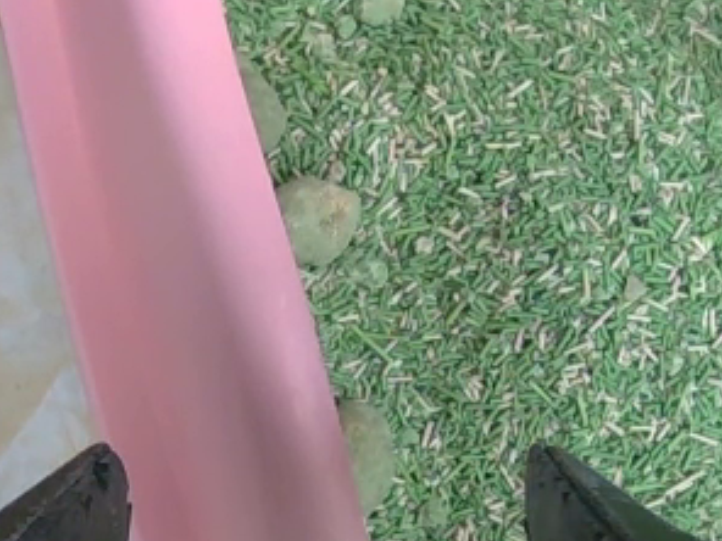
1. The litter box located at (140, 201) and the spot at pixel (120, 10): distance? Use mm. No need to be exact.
Looks like 35 mm.
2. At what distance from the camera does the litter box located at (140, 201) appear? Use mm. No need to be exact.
It's 179 mm away.
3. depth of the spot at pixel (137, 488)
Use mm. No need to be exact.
Close to 202 mm.
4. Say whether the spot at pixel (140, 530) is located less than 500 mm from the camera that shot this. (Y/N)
Y.
